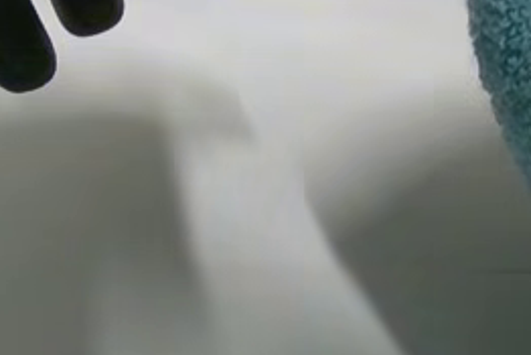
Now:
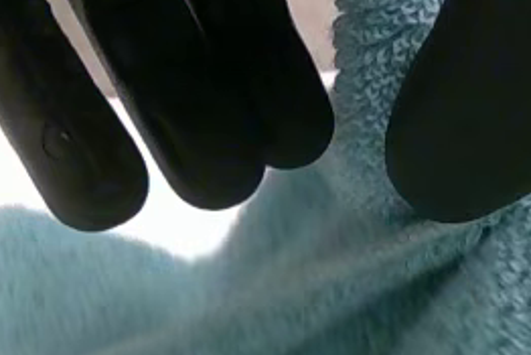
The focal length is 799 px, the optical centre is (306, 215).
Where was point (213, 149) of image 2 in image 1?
moved
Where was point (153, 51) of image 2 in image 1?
moved
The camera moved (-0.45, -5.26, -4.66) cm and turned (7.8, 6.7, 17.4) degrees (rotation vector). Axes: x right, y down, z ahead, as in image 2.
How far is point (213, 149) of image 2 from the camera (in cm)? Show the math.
In image 1: it moved, so can't triangulate
Depth ~ 12.9 cm
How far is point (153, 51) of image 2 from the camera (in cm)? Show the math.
In image 1: it moved, so can't triangulate
Depth ~ 12.7 cm
